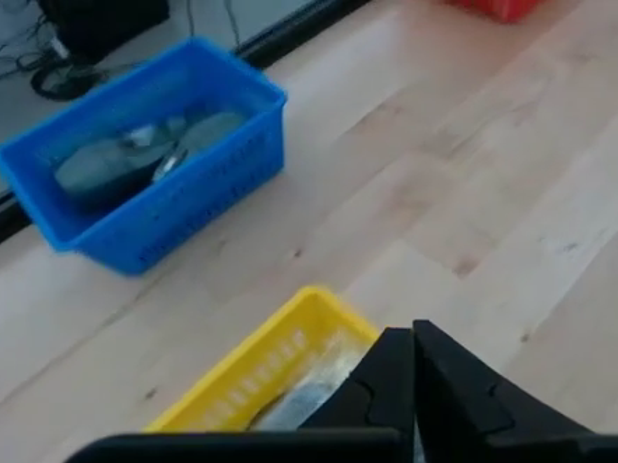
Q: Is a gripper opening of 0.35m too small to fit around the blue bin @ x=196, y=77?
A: No.
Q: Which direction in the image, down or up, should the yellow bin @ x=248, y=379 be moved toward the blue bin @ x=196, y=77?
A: up
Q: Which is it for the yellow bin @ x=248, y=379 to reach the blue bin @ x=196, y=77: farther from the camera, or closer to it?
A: farther
